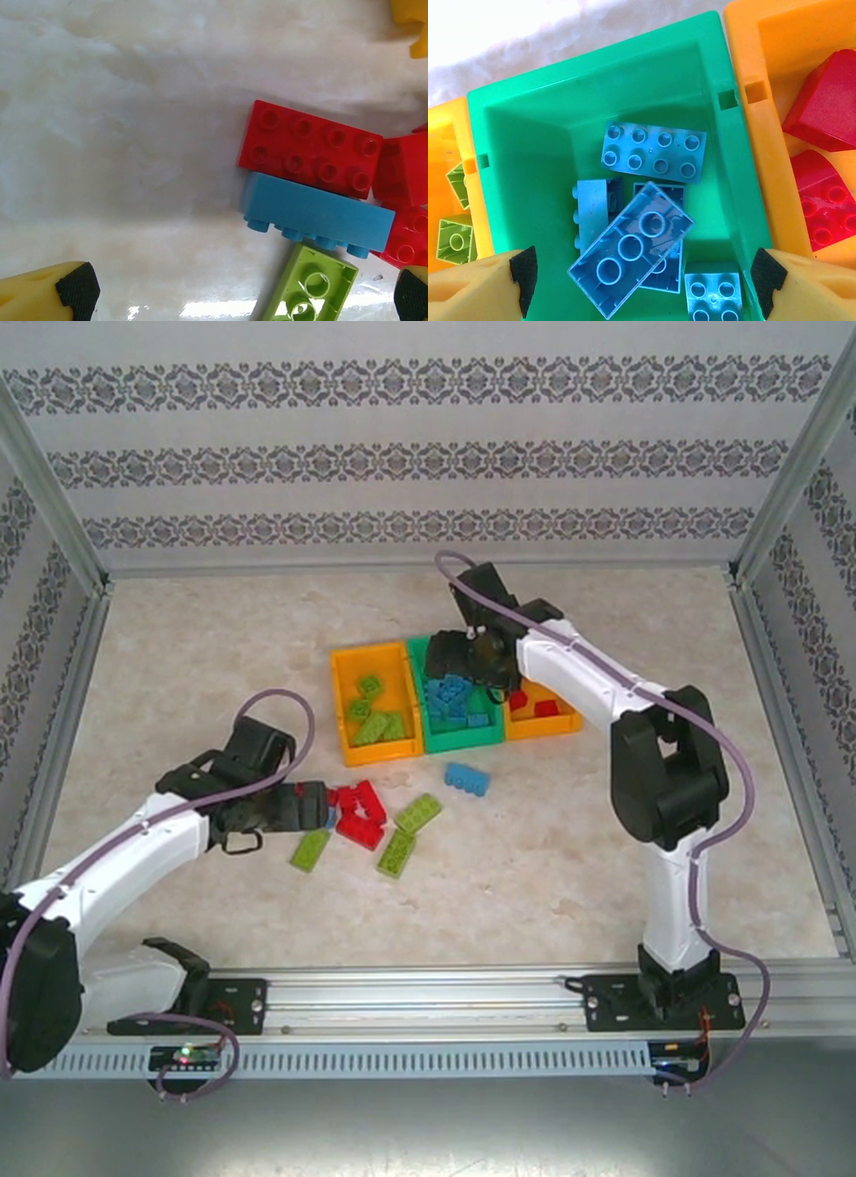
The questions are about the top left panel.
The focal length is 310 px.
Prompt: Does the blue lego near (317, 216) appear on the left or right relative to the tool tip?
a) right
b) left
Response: a) right

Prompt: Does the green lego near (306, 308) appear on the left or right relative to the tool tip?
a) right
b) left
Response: a) right

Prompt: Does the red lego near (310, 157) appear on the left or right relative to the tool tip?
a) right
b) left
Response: a) right

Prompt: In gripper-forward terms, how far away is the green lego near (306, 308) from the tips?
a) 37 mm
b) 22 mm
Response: a) 37 mm

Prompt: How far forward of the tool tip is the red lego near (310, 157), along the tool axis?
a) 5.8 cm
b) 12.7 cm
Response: a) 5.8 cm

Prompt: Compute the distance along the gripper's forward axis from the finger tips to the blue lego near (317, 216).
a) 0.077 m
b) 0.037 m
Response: b) 0.037 m

